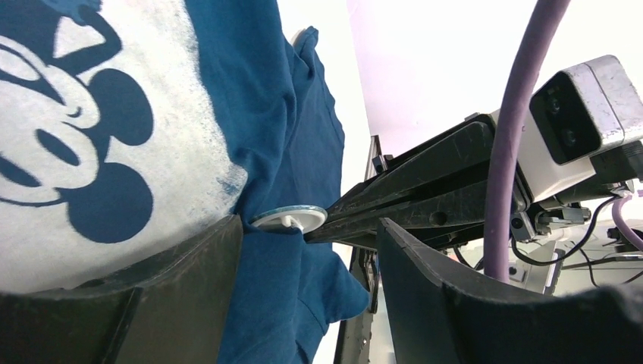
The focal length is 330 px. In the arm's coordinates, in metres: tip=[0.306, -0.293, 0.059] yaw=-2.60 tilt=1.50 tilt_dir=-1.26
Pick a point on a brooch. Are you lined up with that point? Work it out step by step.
Brooch: at (288, 218)
Where the gripper would land, going straight down: (222, 231)
Gap right in the picture: about 0.012 m
Gap up in the picture: about 0.008 m
Picture right, in the arm's axes = (cos(yaw), sin(yaw)) = (cos(-2.60), sin(-2.60)) = (-0.857, -0.516)
Picture up, in the arm's axes = (-sin(yaw), cos(yaw)) = (0.516, -0.857)
Move = gap right * picture right + gap up * picture up = 0.012 * (-0.857, -0.516) + 0.008 * (0.516, -0.857) = (-0.006, -0.013) m
Target = tip + move = (0.306, -0.293) + (-0.006, -0.013) = (0.300, -0.306) m
Distance to move = sqrt((-0.006)^2 + (-0.013)^2) = 0.014 m
Lined up (within 0.02 m)? 0.014 < 0.02, so yes
